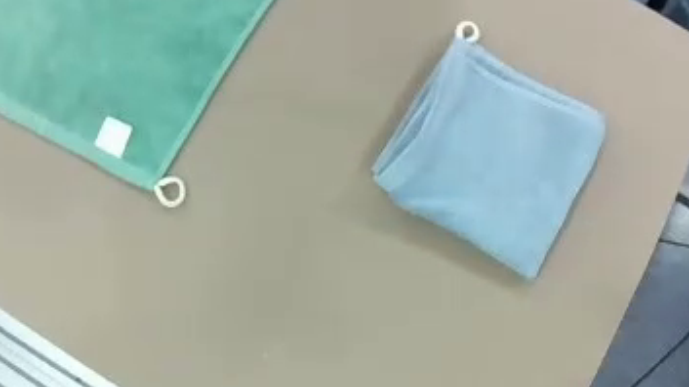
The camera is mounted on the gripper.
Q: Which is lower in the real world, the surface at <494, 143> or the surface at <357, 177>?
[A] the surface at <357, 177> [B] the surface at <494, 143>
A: A
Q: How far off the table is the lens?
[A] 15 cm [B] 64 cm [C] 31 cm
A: B
